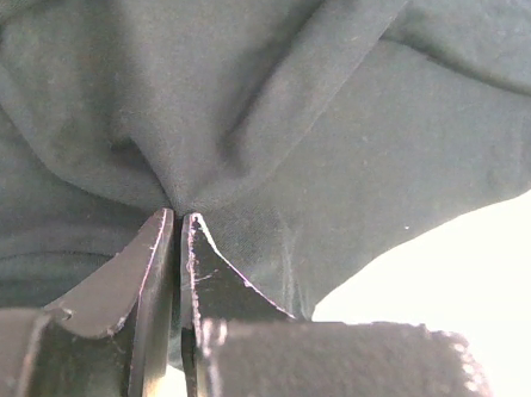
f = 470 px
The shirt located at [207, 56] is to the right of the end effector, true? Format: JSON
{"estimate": true}
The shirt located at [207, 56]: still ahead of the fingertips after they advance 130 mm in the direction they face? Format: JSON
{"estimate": false}
